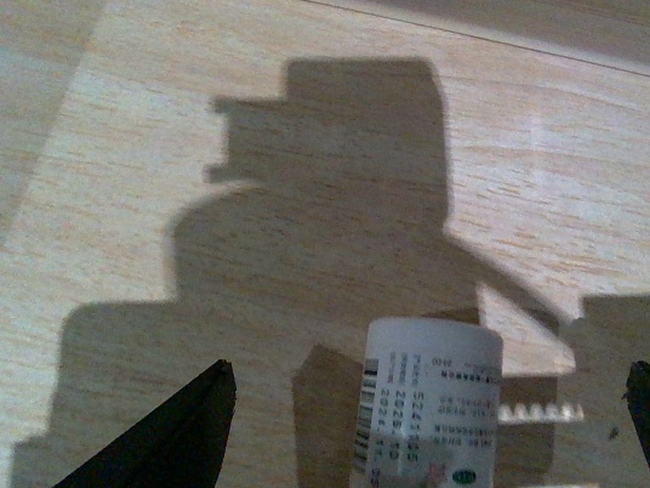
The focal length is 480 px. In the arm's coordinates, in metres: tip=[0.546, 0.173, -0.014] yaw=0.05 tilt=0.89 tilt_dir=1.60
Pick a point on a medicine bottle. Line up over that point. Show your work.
Medicine bottle: at (426, 448)
Spot straight below the gripper: (426, 380)
Error right in the image ≈ -0.002 m
Error up in the image ≈ -0.014 m
Image right, in the arm's axes = (cos(yaw), sin(yaw)) = (cos(0.05), sin(0.05)) = (0.999, 0.050)
Image up, in the arm's axes = (-sin(yaw), cos(yaw)) = (-0.050, 0.999)
Move = error right × image right + error up × image up = -0.002 × (0.999, 0.050) + (-0.014) × (-0.050, 0.999) = (-0.001, -0.014) m
Goal = tip + move = (0.546, 0.173) + (-0.001, -0.014) = (0.545, 0.159) m
Distance to move = √((-0.001)² + (-0.014)²) = 0.014 m
Lined up before the move (within 0.02 m)? 0.014 < 0.02, so yes
